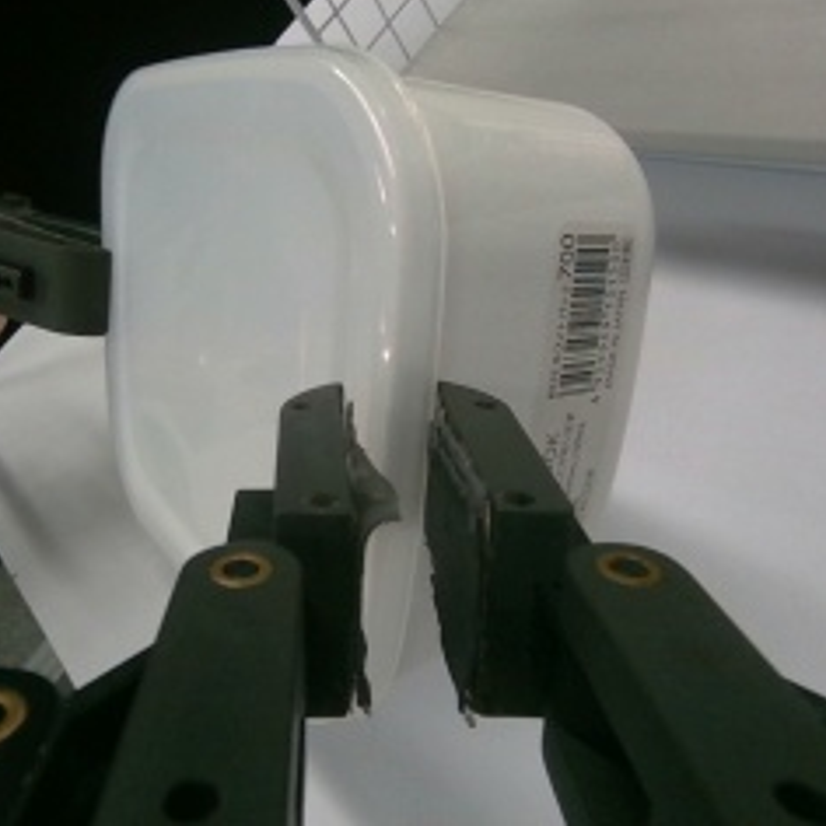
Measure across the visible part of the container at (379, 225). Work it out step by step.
Physical size: about 13.2 cm
Edges: (114, 333), (626, 413)
Size in the image = sqrt((626 - 114)^2 + (413 - 333)^2) = 518 px
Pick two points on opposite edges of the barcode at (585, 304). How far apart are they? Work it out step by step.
Physical size: about 3.2 cm
Edges: (579, 395), (590, 234)
Size in the image = sqrt((590 - 579)^2 + (395 - 234)^2) = 161 px
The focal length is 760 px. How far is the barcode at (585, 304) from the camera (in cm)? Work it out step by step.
Depth = focal length * physical size / size in the image = 760 * 3.2 / 161 = 15.1 cm
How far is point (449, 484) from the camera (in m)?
0.09
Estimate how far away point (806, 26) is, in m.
0.26
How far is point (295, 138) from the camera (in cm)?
13.2
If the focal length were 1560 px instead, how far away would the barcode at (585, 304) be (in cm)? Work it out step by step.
Depth = focal length * physical size / size in the image = 1560 * 3.2 / 161 = 31.0 cm
